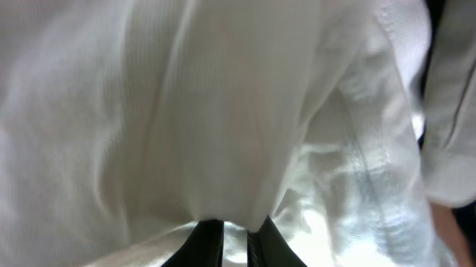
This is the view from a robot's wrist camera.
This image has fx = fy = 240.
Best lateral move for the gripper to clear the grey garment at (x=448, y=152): left.
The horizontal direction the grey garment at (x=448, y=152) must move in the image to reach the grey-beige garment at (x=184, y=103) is left.
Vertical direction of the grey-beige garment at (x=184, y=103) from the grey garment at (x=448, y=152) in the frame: up
